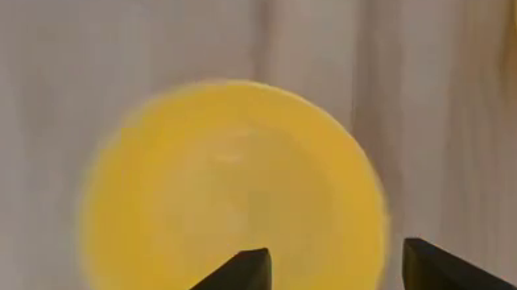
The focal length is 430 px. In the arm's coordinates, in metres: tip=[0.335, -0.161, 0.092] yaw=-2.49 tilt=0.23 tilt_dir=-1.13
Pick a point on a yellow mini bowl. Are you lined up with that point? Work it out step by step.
Yellow mini bowl: pixel (231, 220)
Going straight down, the gripper lands at: (305, 196)
Error right in the image ≈ -0.036 m
Error up in the image ≈ -0.011 m
Image right, in the arm's axes = (cos(yaw), sin(yaw)) = (cos(-2.49), sin(-2.49)) = (-0.795, -0.606)
Image up, in the arm's axes = (-sin(yaw), cos(yaw)) = (0.606, -0.795)
Move = error right × image right + error up × image up = -0.036 × (-0.795, -0.606) + (-0.011) × (0.606, -0.795) = (0.022, 0.031) m
Goal = tip + move = (0.335, -0.161) + (0.022, 0.031) = (0.357, -0.130) m
Length of the move = √(0.022² + 0.031²) = 0.038 m
Lined up (within 0.02 m)? 0.038 ≥ 0.02, so no
